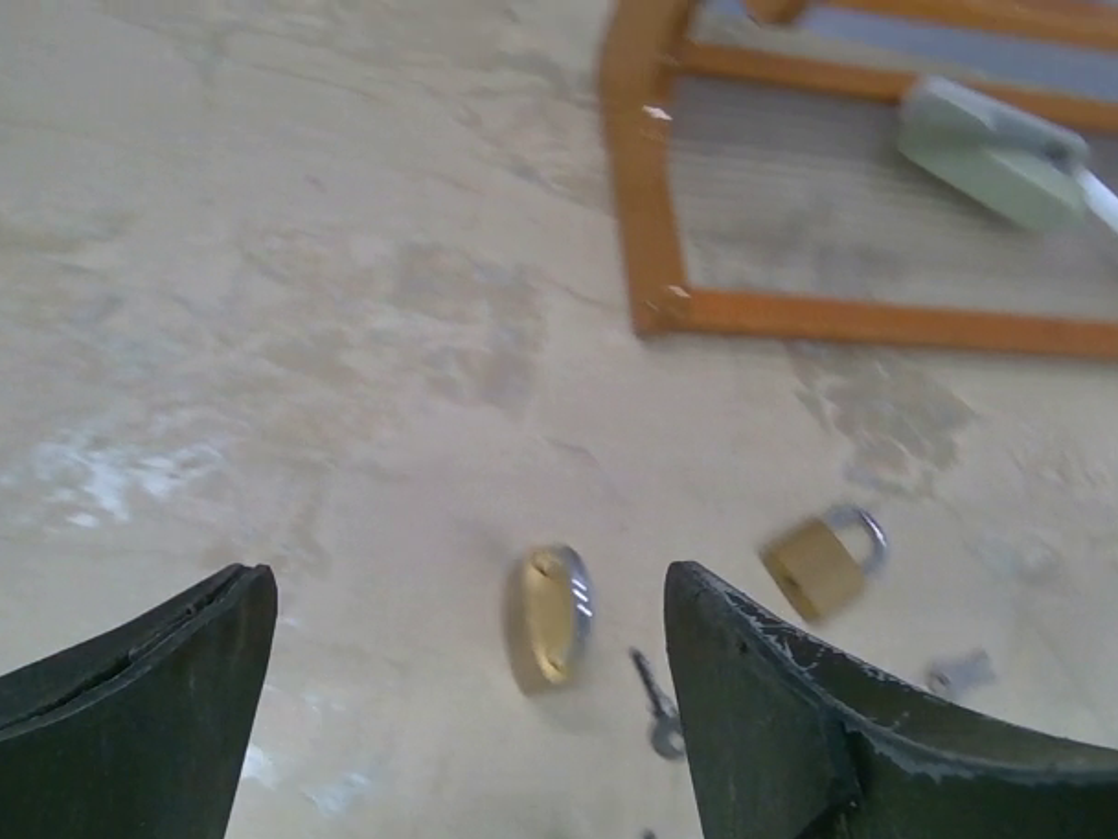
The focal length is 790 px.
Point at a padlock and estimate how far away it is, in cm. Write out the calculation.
Location: (819, 571)
Edges: (805, 521), (854, 595)
Size in pixels = √((854 − 805)² + (595 − 521)²) = 89 px
Physical size ≈ 3.6 cm
Distance from the camera = focal length × physical size ÷ size in pixels = 790 × 3.6 ÷ 89 = 32.0 cm
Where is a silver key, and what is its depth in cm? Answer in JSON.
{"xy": [661, 736], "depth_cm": 30.5}
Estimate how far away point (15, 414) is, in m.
0.30
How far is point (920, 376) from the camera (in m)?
0.40
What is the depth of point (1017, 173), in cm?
42.1
